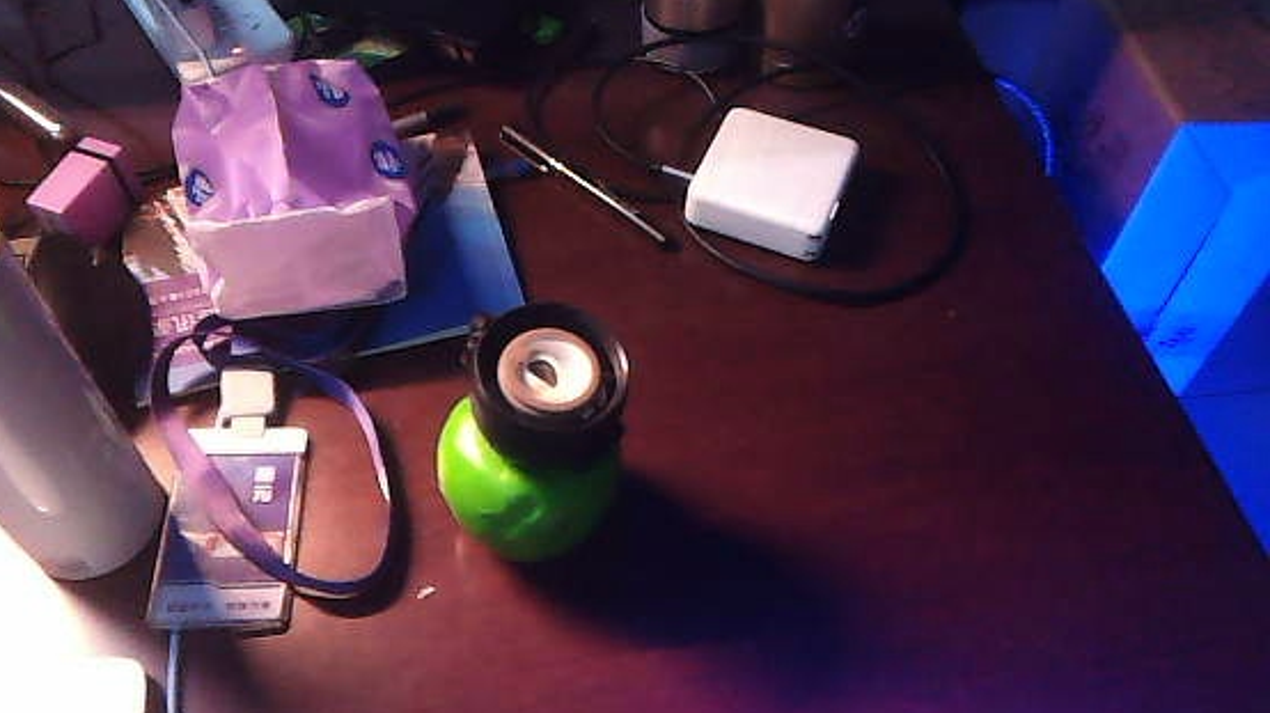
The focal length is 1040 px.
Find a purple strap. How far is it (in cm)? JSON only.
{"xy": [202, 478], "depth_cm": 50.0}
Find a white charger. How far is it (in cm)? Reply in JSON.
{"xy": [769, 184], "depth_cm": 57.8}
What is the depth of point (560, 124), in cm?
65.8
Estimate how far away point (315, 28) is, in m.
0.70
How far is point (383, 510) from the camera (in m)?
0.50
